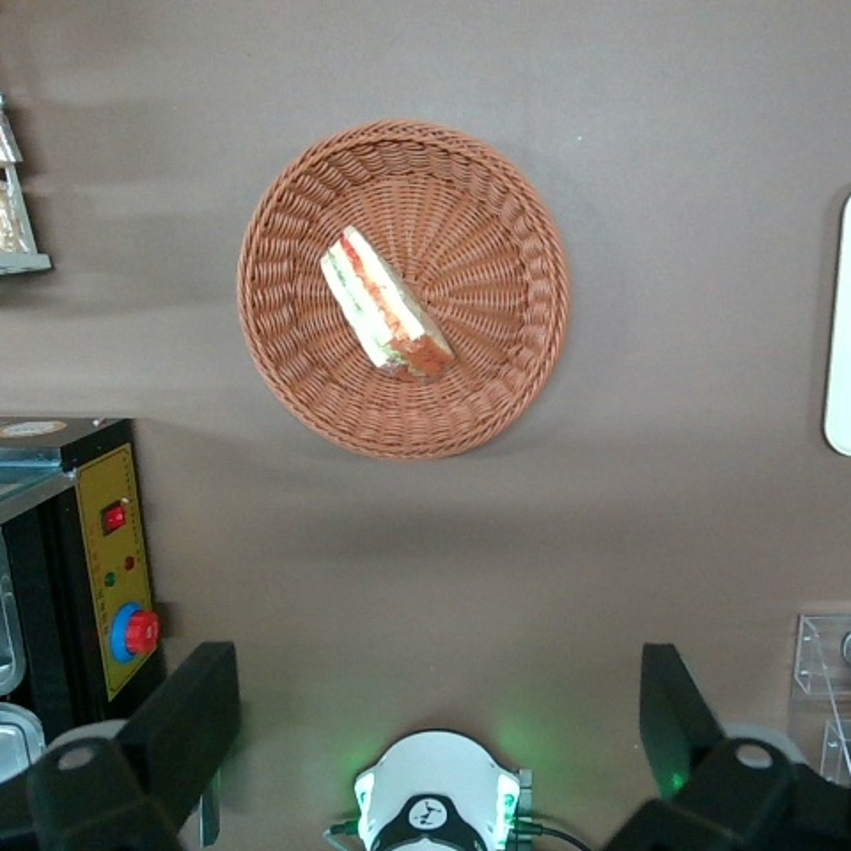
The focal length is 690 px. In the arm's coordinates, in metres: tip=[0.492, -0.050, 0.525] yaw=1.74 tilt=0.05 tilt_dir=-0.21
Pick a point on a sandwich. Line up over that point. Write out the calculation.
Sandwich: pixel (382, 302)
Going straight down, the gripper lands at: (490, 375)
Error right in the image ~ -0.086 m
Error up in the image ~ 0.072 m
Image right, in the arm's axes = (cos(yaw), sin(yaw)) = (cos(1.74), sin(1.74)) = (-0.168, 0.986)
Image up, in the arm's axes = (-sin(yaw), cos(yaw)) = (-0.986, -0.168)
Move = error right * image right + error up * image up = -0.086 * (-0.168, 0.986) + 0.072 * (-0.986, -0.168) = (-0.057, -0.097) m
New position = tip + move = (0.492, -0.050) + (-0.057, -0.097) = (0.435, -0.147) m
Length of the move = sqrt((-0.057)**2 + (-0.097)**2) = 0.113 m
Lined up to begin with (within 0.02 m)? 0.113 >= 0.02, so no
